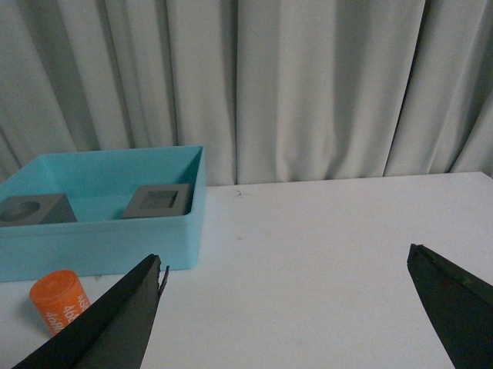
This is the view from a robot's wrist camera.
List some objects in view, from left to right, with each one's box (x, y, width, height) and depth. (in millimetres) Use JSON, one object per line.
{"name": "dark gray block", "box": [0, 193, 77, 34], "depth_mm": 456}
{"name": "gray curtain", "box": [0, 0, 493, 184], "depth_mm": 543}
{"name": "orange cylinder", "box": [29, 270, 61, 65], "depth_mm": 316}
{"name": "dark gray block", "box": [122, 184, 69, 35], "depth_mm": 477}

